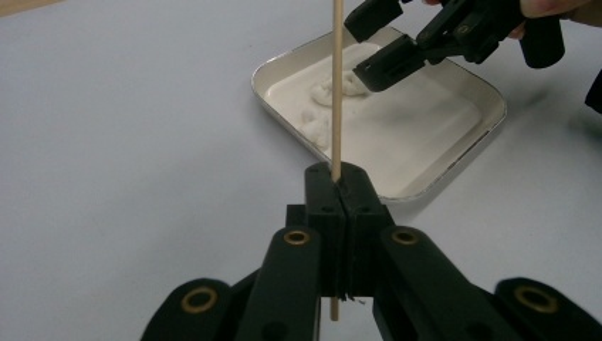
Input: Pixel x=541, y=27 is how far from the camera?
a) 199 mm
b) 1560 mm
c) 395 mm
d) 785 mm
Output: a
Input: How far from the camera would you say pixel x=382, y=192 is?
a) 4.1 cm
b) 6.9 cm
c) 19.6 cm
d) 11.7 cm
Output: c
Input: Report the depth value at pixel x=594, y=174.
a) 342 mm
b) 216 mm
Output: b
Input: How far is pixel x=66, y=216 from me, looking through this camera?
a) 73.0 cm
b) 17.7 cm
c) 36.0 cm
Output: b
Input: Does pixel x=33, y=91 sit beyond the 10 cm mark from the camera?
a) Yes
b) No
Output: a
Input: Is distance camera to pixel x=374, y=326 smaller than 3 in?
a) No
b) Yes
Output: a
